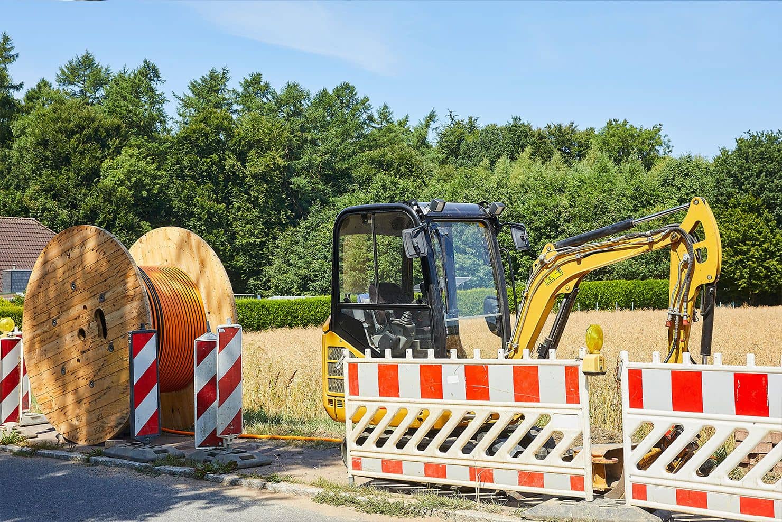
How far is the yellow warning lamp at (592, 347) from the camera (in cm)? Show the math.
Edges: (591, 324), (594, 375)
Real size ≈ 39.2 cm
Size in the image = √((594 - 591)² + (375 - 324)²) = 51 px
Focal length ≈ 780 px
Depth = focal length × real size / size in the image = 780 × 39.2 / 51 = 599.5 cm
